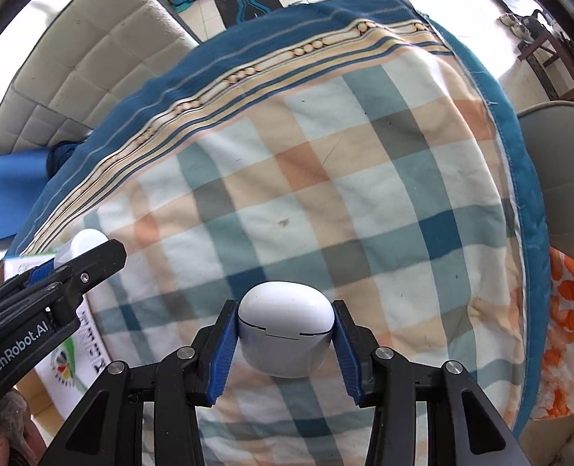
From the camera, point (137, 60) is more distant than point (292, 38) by 27.9 centimetres.
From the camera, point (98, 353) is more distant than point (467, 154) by 6.7 centimetres.
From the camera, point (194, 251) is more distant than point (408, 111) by 4.0 centimetres.
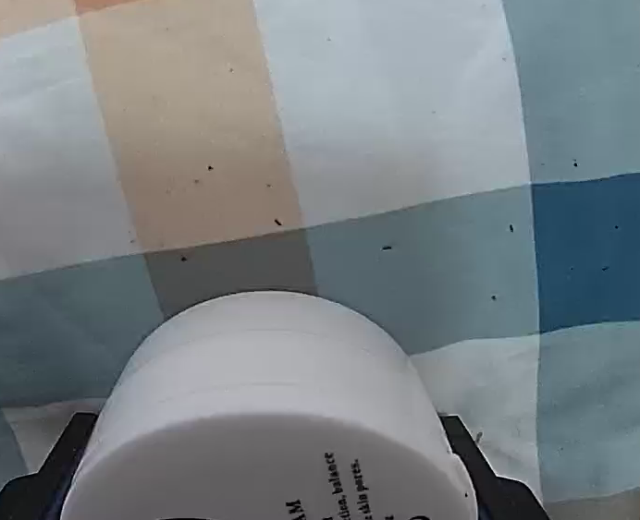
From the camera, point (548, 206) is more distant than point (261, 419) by 3.9 centimetres.
